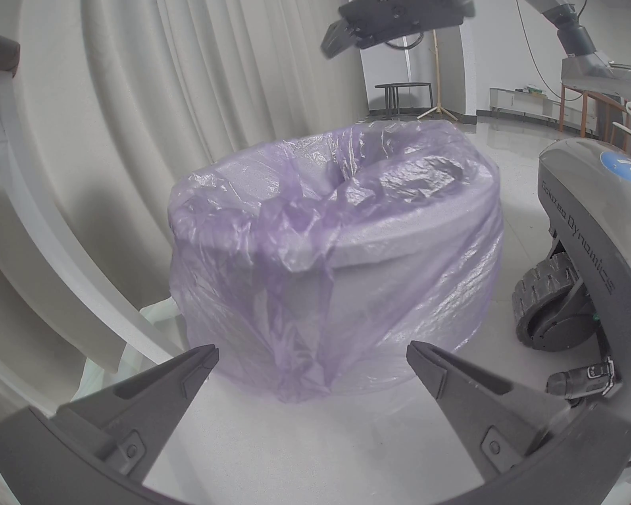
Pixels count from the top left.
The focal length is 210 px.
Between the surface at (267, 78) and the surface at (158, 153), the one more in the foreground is the surface at (158, 153).
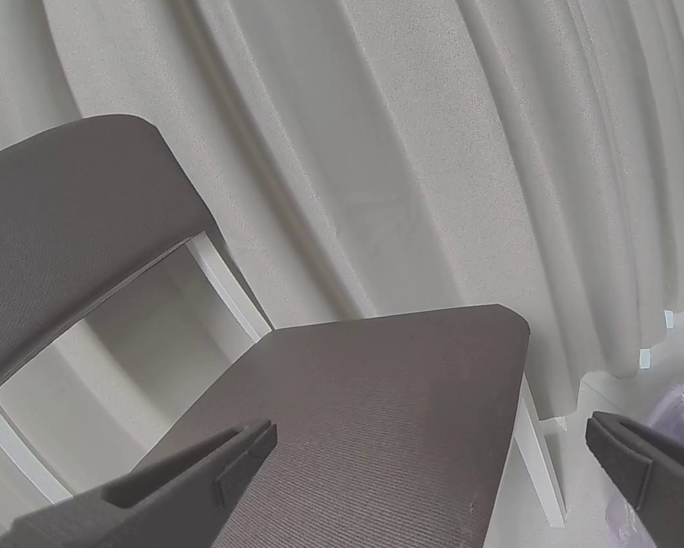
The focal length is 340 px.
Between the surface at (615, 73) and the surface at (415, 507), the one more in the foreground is the surface at (415, 507).
